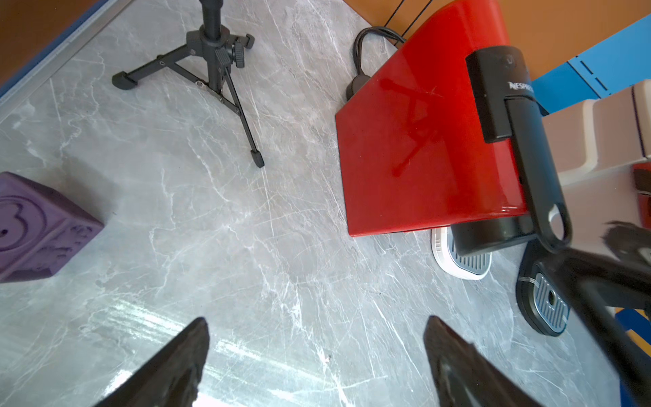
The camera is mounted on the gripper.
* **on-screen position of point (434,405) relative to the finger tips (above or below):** below
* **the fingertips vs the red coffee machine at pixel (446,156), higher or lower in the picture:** lower
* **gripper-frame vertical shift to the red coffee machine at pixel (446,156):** up by 3.2 cm
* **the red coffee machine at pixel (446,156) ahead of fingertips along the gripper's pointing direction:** 12.6 cm
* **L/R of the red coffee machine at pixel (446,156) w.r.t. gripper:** right
